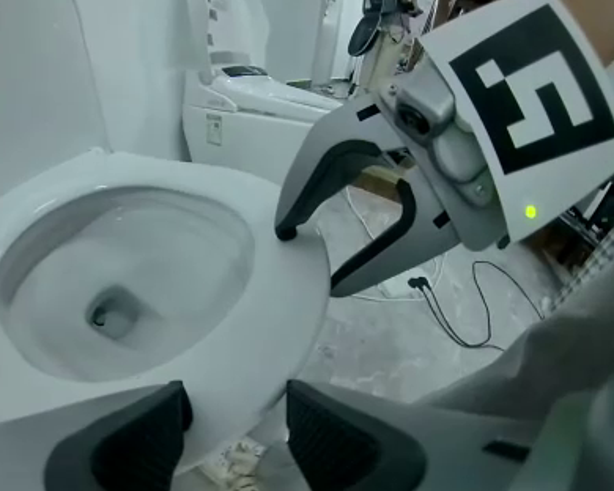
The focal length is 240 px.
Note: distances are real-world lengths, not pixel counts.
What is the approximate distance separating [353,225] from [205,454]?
3.470 ft

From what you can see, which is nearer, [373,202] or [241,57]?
[241,57]

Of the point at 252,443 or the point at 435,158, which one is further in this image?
the point at 252,443

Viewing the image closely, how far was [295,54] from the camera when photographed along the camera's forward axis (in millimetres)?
1748

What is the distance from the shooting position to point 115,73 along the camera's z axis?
463 millimetres

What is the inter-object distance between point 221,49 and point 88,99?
2.073 ft

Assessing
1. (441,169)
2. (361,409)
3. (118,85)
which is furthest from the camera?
(118,85)

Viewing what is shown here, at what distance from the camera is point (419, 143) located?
0.435ft

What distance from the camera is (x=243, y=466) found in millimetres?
314

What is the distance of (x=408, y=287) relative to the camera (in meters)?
0.856

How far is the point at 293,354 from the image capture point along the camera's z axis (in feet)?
0.380

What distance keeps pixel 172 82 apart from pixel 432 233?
96.3cm

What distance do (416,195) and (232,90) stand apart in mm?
731

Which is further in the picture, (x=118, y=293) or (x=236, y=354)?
(x=118, y=293)

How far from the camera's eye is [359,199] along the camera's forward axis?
1.290 m

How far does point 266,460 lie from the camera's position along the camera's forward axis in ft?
1.060

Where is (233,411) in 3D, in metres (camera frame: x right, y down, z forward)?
(-0.029, 0.076, 0.090)

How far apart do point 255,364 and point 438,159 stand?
142 mm

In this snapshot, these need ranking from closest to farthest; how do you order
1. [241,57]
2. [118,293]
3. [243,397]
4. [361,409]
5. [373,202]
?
[361,409] → [243,397] → [118,293] → [241,57] → [373,202]

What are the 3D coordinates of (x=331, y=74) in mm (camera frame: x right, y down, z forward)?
(451, -2294, 2985)

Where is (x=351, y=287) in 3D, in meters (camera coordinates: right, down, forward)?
(0.031, 0.028, 0.167)

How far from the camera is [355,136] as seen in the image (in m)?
0.151

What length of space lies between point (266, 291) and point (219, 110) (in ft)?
2.451
